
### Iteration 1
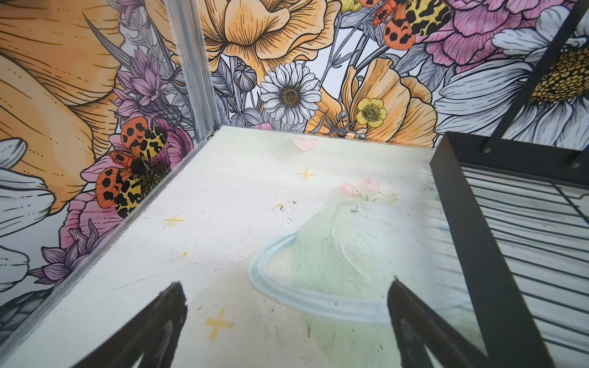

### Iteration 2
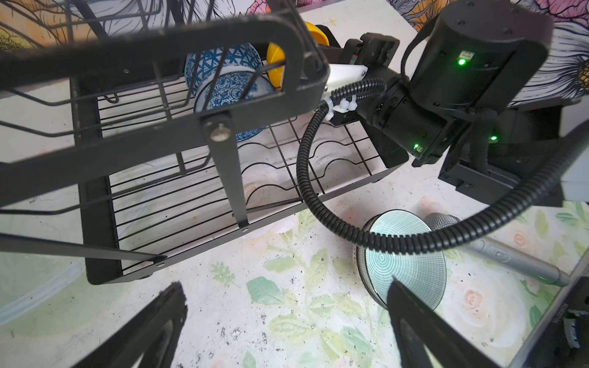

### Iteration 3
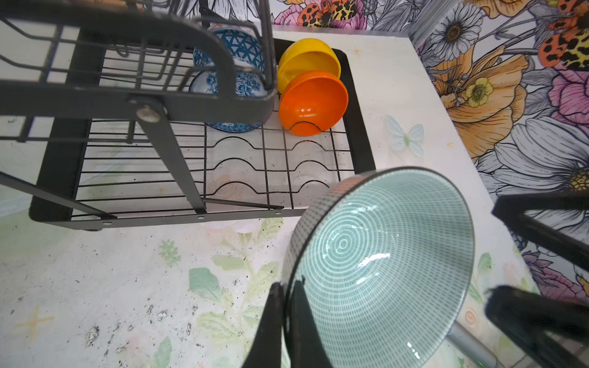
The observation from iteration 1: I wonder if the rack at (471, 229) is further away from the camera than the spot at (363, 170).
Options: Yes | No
No

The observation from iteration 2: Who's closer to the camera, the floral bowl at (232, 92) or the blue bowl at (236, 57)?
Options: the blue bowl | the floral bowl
the blue bowl

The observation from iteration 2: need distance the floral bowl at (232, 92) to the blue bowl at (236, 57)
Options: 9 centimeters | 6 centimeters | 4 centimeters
6 centimeters

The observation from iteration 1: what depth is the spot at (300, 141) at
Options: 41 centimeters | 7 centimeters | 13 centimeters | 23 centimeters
41 centimeters

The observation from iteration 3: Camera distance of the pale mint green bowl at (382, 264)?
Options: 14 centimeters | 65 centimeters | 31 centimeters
14 centimeters

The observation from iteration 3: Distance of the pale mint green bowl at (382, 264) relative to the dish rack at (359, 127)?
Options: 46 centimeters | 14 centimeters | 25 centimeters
25 centimeters

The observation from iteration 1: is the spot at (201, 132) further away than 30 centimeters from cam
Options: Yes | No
Yes

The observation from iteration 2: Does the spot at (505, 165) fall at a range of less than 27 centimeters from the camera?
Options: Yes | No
Yes

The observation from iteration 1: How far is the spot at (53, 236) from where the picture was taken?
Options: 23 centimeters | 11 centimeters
23 centimeters

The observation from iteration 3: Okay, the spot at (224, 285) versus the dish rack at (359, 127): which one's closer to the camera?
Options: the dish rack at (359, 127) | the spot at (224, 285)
the spot at (224, 285)

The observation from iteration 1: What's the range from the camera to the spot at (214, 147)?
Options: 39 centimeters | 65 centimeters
39 centimeters

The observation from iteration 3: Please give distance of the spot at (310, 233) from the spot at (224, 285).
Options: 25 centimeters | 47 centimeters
25 centimeters

